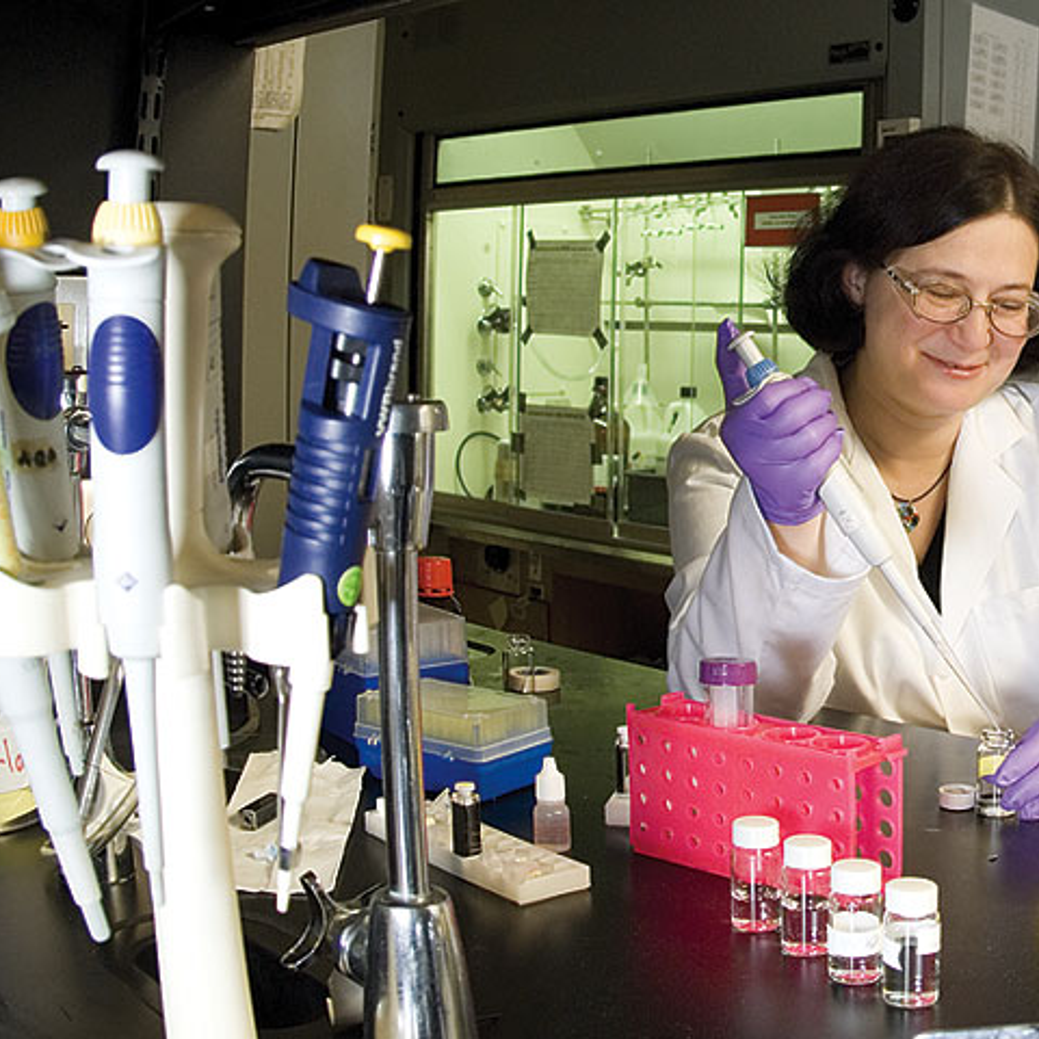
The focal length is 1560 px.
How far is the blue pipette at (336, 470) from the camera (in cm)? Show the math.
Endpoints: (357, 228), (340, 653)
Physical span ≈ 18.0 cm
Span in the image = √((357 − 340)² + (653 − 228)²) = 425 px
Depth = focal length × physical span ÷ span in the image = 1560 × 18.0 ÷ 425 = 66.1 cm
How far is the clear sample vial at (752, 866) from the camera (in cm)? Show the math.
Endpoints: (757, 814), (754, 934)
Physical span ≈ 8.4 cm
Span in the image = √((757 − 754)² + (934 − 814)²) = 120 px
Depth = focal length × physical span ÷ span in the image = 1560 × 8.4 ÷ 120 = 109.2 cm
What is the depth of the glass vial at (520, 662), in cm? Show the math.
Endpoints: (518, 633), (518, 692)
Physical span ≈ 6.9 cm
Span in the image = 692 − 633 = 59 px
Depth = focal length × physical span ÷ span in the image = 1560 × 6.9 ÷ 59 = 182.4 cm
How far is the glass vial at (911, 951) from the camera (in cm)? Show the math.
Endpoints: (911, 876), (911, 1011)
Physical span ≈ 8.4 cm
Span in the image = 1011 − 876 = 135 px
Depth = focal length × physical span ÷ span in the image = 1560 × 8.4 ÷ 135 = 97.1 cm
